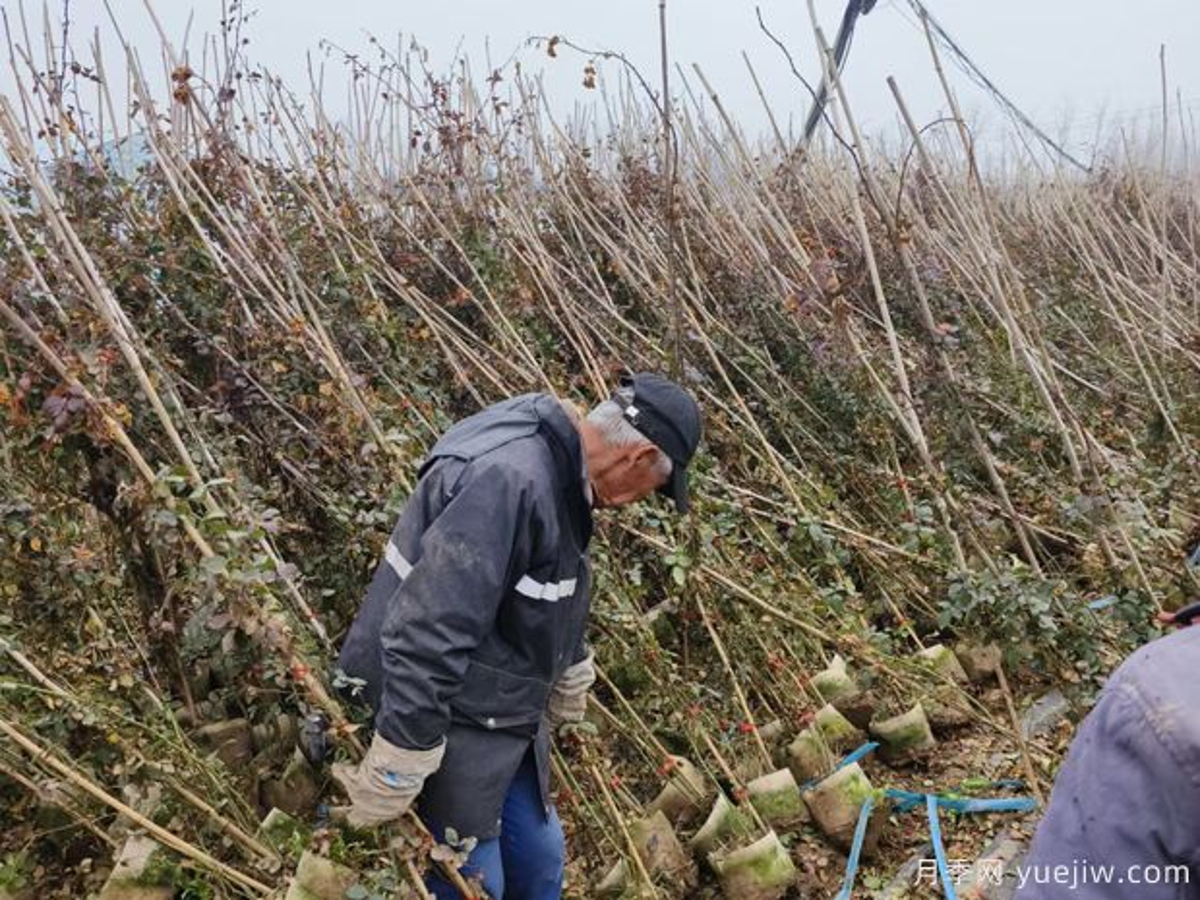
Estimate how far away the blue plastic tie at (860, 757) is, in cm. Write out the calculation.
Edge pixels: (836, 769), (876, 742)
True span ≈ 16.2 cm
Apparent span = √((876 − 836)² + (769 − 742)²) = 48 px
Focal length ≈ 880 px
Depth = focal length × true span / apparent span = 880 × 16.2 / 48 = 297.0 cm
